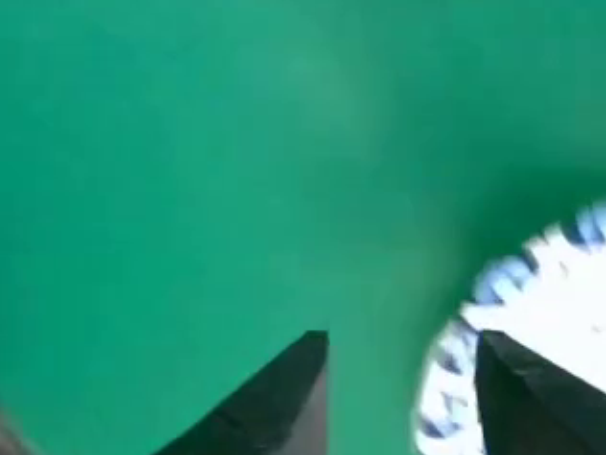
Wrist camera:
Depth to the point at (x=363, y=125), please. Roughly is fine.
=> Looks like 10 in.
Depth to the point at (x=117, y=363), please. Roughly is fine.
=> Looks like 12 in.
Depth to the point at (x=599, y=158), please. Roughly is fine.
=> Looks like 9 in.
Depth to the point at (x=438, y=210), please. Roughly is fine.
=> Looks like 10 in.
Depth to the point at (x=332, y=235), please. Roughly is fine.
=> Looks like 11 in.
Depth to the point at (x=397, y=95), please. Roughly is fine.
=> Looks like 10 in.
